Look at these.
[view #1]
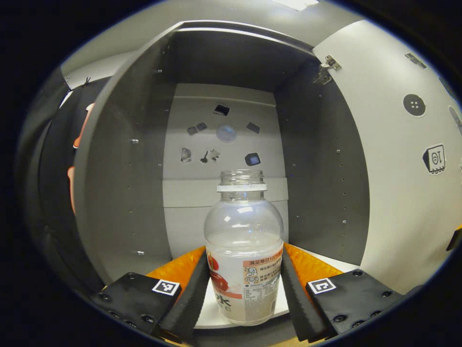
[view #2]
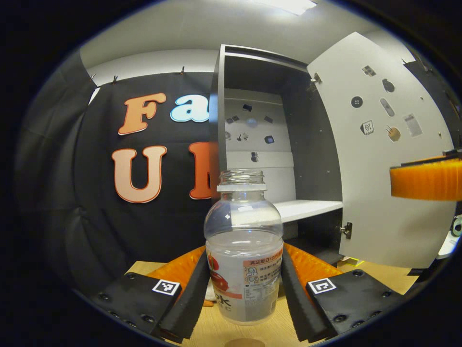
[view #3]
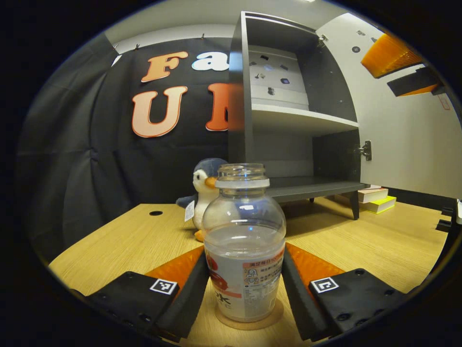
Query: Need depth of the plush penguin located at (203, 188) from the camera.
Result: About 37.4 centimetres from the camera.
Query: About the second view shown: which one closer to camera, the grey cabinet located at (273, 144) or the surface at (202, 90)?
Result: The grey cabinet located at (273, 144) is the nearer one.
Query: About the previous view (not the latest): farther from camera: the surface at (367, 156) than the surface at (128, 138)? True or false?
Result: false
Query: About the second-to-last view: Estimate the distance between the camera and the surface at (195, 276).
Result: The depth is 8.3 centimetres.
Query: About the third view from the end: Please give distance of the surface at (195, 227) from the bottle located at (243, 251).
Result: It's about 29.7 centimetres.
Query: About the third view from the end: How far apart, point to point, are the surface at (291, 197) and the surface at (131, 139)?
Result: Best guess: 41.8 centimetres.
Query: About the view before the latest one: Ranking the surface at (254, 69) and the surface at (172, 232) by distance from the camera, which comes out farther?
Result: The surface at (172, 232) is more distant.
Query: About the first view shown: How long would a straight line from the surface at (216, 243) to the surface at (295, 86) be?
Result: About 50.3 centimetres, straight-line.
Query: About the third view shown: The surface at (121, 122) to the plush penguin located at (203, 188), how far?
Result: 77.0 centimetres or so.
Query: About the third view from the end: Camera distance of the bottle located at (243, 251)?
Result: I'd estimate 9.0 centimetres.
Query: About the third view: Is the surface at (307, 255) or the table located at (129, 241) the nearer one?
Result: It's the surface at (307, 255).
